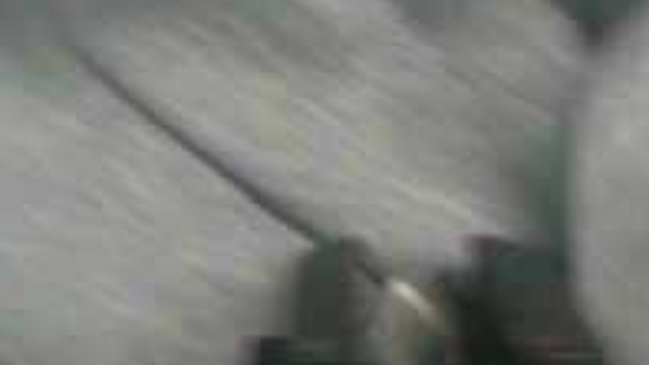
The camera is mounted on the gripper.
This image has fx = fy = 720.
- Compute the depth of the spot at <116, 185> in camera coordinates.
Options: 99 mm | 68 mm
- 99 mm
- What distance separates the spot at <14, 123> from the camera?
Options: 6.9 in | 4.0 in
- 4.0 in
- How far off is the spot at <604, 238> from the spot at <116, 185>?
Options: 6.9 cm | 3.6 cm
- 6.9 cm
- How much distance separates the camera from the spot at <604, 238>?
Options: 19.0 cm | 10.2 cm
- 10.2 cm
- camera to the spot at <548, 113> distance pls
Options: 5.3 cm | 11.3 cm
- 11.3 cm
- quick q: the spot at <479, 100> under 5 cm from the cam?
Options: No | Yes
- No
